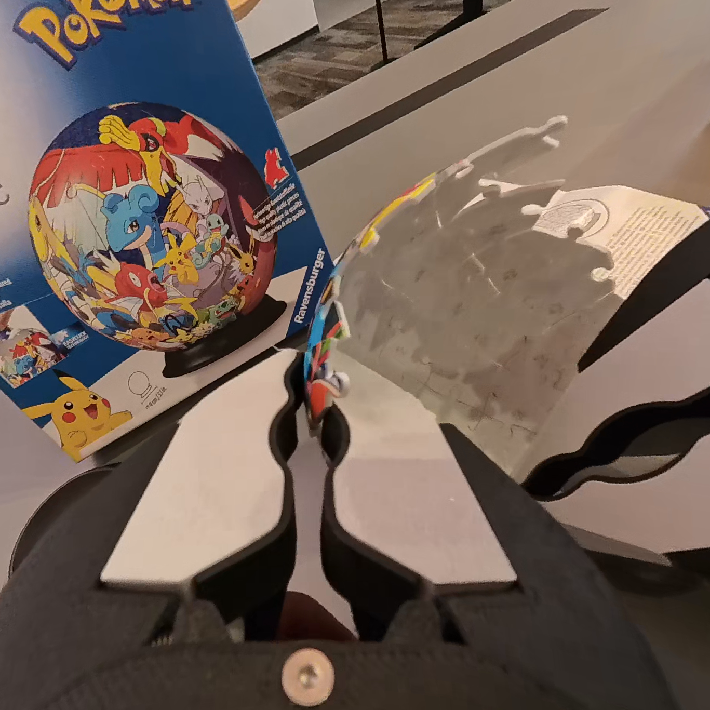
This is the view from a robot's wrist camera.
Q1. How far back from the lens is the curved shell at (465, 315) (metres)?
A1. 0.169 meters

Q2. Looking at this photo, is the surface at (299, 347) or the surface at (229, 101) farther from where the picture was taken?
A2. the surface at (299, 347)

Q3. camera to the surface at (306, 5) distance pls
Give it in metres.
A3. 4.215 meters

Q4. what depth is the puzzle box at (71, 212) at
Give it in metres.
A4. 0.189 meters

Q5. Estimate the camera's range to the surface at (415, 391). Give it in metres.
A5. 0.181 meters

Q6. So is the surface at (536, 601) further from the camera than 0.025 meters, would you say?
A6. yes

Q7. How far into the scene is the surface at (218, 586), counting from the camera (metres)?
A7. 0.060 meters

